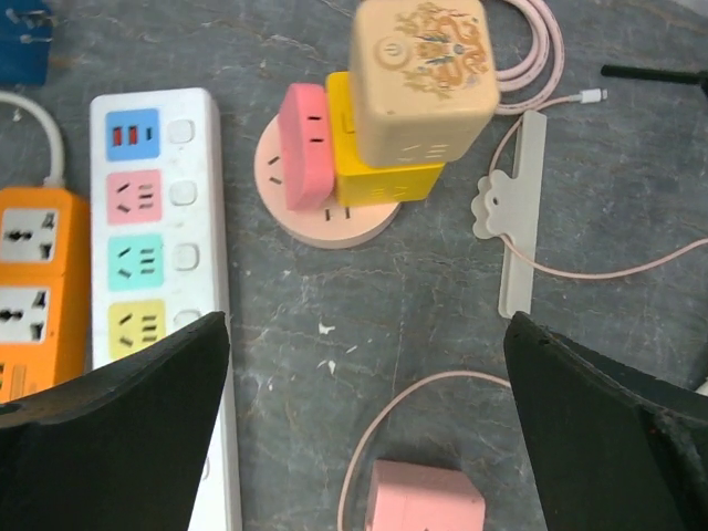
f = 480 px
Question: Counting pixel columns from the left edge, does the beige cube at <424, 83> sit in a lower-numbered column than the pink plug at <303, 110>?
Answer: no

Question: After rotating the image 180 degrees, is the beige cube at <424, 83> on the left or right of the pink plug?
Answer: left

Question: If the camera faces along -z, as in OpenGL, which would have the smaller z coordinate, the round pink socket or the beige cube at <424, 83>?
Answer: the round pink socket

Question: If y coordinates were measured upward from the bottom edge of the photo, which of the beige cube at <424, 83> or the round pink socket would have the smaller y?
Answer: the round pink socket

